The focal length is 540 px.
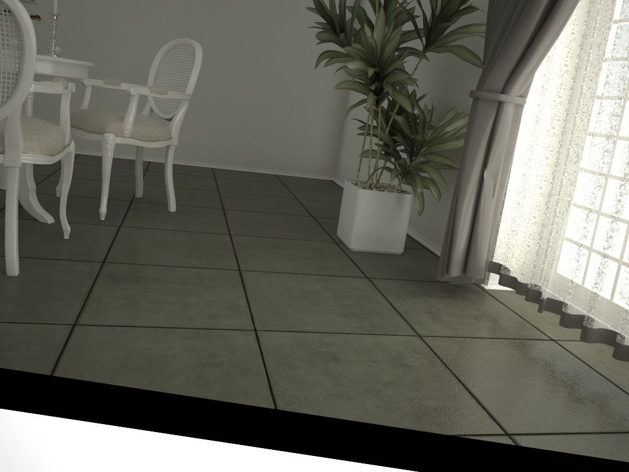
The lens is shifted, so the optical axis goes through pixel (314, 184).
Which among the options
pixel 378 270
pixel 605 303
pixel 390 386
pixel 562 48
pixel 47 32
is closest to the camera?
pixel 390 386

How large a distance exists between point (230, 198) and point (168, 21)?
2014 millimetres

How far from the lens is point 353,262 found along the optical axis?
2.84 m

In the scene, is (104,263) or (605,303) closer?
(605,303)

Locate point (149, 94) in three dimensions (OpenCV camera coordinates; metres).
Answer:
(-0.91, -0.49, 2.99)

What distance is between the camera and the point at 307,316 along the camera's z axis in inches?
80.9

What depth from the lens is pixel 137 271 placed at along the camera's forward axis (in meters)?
2.27

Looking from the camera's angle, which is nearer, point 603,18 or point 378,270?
point 603,18

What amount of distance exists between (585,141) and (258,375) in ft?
4.96

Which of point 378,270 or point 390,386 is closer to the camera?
point 390,386

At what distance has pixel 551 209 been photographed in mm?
2222

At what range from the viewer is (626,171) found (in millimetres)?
1828

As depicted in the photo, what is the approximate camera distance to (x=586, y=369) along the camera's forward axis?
76.6 inches

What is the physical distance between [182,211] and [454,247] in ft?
5.77

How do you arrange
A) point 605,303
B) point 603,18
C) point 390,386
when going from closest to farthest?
point 390,386 < point 605,303 < point 603,18

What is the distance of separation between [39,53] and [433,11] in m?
3.68

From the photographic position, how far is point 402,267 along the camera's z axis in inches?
113

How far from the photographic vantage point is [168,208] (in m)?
3.36

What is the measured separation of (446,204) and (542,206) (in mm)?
953

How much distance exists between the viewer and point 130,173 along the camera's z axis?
4.39m

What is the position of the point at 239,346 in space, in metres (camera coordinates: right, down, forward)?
(-0.24, 0.52, 1.74)

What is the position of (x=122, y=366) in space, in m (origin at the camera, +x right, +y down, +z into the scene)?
(-0.54, 0.51, 1.53)

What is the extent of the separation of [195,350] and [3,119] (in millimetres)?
1224
